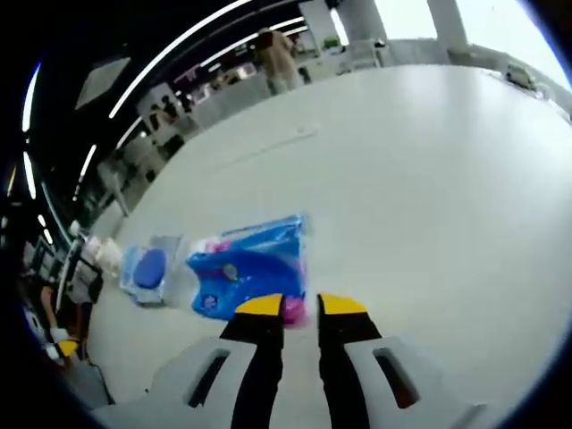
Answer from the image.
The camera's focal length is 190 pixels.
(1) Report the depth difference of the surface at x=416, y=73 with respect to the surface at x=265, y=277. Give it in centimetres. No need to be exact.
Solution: 30 cm farther.
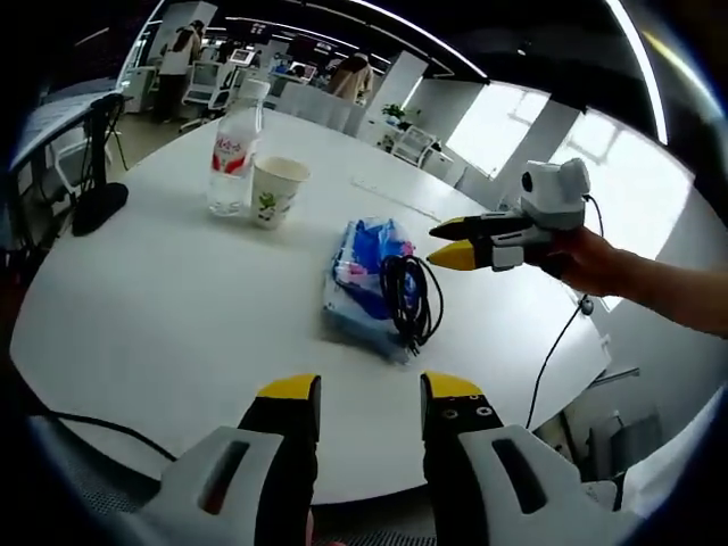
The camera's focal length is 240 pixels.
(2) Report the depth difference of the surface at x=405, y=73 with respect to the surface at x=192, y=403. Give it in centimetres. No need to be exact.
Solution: 391 cm farther.
